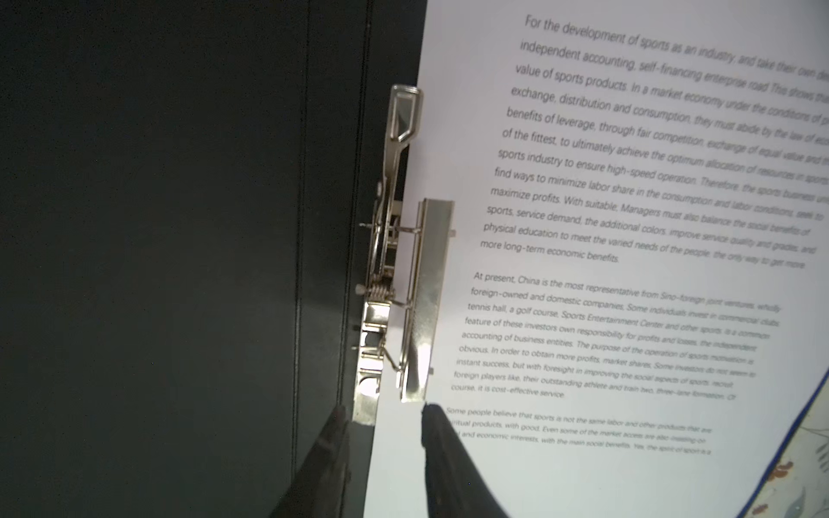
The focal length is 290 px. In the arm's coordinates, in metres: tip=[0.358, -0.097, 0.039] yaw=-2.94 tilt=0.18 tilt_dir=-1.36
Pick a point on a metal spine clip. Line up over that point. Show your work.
Metal spine clip: pixel (433, 231)
Going straight down, the gripper lands at: (387, 365)
Offset right in the image ≈ 0.014 m
Offset up in the image ≈ 0.056 m
Image right, in the arm's axes = (cos(yaw), sin(yaw)) = (cos(-2.94), sin(-2.94)) = (-0.980, -0.200)
Image up, in the arm's axes = (-sin(yaw), cos(yaw)) = (0.200, -0.980)
Move = offset right × image right + offset up × image up = 0.014 × (-0.980, -0.200) + 0.056 × (0.200, -0.980) = (-0.003, -0.058) m
Goal = tip + move = (0.358, -0.097) + (-0.003, -0.058) = (0.355, -0.155) m
Length of the move = √((-0.003)² + (-0.058)²) = 0.058 m
Lined up before moving (within 0.02 m)? 0.058 ≥ 0.02, so no
